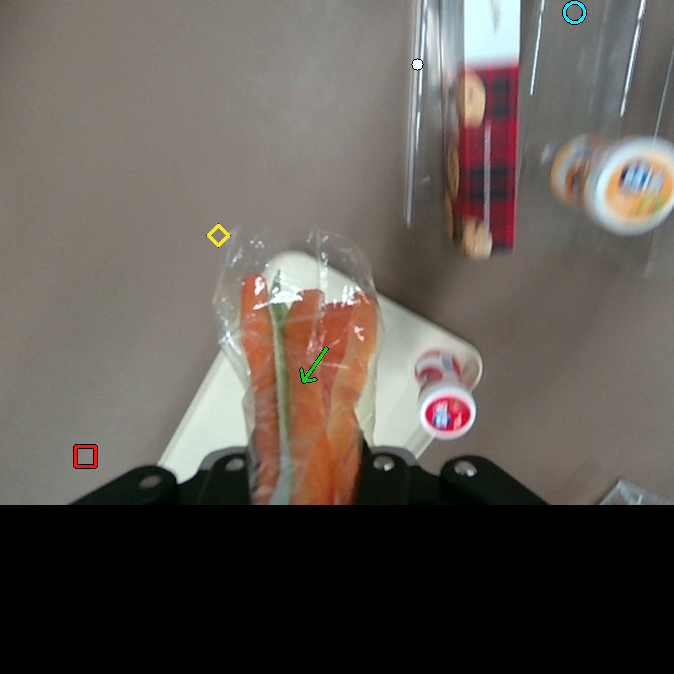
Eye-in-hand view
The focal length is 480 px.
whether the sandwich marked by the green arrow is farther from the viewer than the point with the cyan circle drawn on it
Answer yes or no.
no
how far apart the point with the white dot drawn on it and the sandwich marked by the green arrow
392mm
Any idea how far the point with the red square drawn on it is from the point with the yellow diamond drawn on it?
363mm
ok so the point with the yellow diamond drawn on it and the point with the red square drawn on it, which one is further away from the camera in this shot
the point with the red square drawn on it
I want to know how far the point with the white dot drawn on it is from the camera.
443mm
